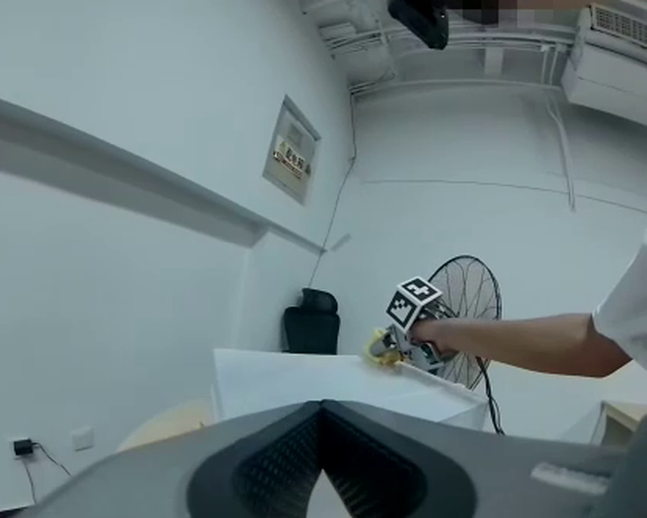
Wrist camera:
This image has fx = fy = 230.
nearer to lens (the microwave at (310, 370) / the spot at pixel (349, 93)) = microwave at (310, 370)
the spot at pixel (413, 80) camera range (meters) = 1.8
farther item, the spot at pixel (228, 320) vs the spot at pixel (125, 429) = spot at pixel (228, 320)
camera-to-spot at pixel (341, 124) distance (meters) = 1.9
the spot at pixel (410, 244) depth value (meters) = 1.7
